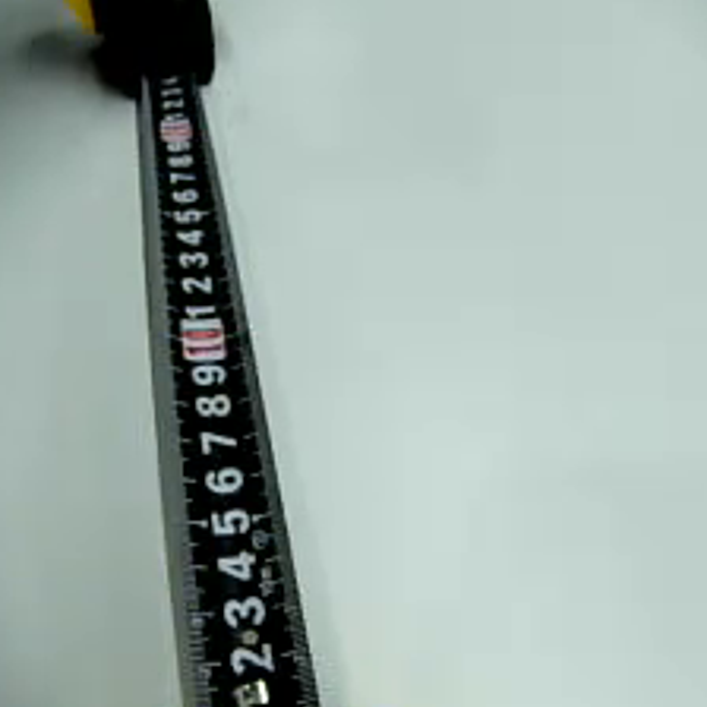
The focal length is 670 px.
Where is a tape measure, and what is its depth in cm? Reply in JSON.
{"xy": [254, 705], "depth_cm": 11.8}
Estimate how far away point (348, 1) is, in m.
0.280
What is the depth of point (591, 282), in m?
0.179
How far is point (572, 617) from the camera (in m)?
0.131
